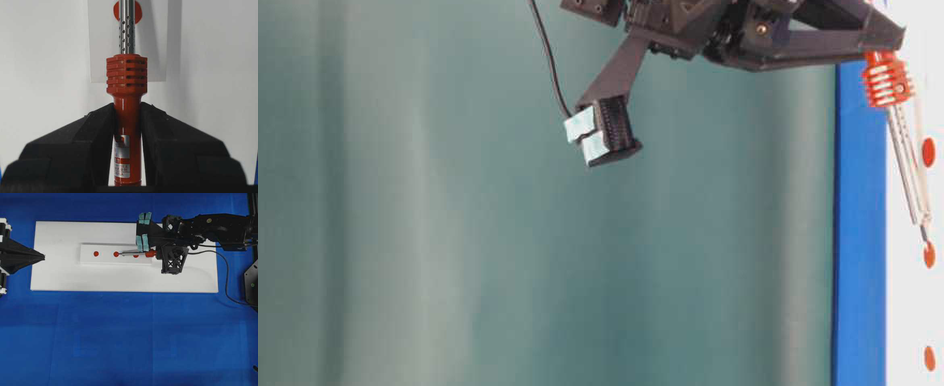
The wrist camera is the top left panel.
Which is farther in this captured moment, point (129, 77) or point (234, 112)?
point (234, 112)

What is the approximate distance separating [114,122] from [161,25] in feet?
0.248

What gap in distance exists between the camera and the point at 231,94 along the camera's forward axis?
8.32 inches

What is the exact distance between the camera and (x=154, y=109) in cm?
13.5

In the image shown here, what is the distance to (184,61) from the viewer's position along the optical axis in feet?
0.672

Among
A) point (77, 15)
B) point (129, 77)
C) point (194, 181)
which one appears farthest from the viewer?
point (77, 15)

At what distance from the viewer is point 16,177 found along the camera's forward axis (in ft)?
0.225

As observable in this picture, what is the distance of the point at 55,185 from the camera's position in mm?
66

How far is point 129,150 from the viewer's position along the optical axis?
0.150m

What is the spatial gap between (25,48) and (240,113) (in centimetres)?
17.9

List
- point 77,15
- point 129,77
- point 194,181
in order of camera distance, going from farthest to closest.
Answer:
point 77,15 > point 129,77 > point 194,181

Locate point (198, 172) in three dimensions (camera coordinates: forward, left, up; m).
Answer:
(0.072, -0.020, -0.020)

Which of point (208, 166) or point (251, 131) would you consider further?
point (251, 131)

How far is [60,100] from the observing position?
0.691ft

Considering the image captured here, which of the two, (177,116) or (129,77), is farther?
(177,116)

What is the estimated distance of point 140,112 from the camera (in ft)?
0.496

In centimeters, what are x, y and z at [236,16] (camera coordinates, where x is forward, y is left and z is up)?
(19.8, -8.3, 6.3)

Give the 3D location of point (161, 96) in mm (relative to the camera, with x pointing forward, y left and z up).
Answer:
(210, -27, 3)

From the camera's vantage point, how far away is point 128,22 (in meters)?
0.153

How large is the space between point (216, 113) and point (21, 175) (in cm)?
17.7

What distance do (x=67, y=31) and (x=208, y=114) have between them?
5.12 inches

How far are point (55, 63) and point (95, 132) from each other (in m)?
0.123

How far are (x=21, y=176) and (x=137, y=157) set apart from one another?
91 millimetres
